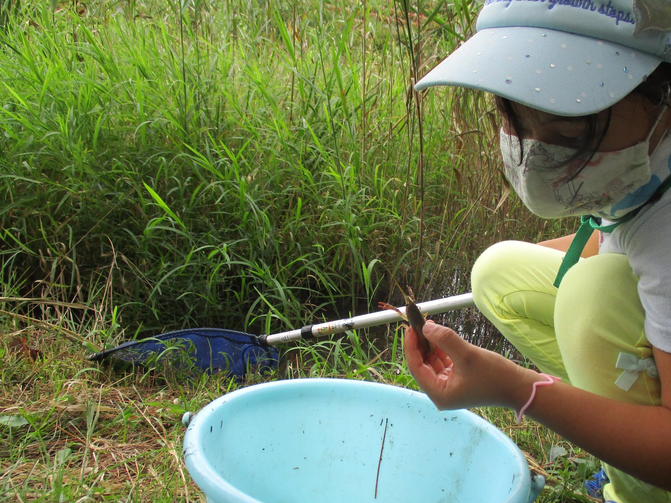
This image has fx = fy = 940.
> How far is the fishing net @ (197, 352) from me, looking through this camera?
137.9 cm
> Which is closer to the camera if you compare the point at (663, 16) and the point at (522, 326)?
The point at (663, 16)
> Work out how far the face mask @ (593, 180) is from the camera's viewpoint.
82.7 cm
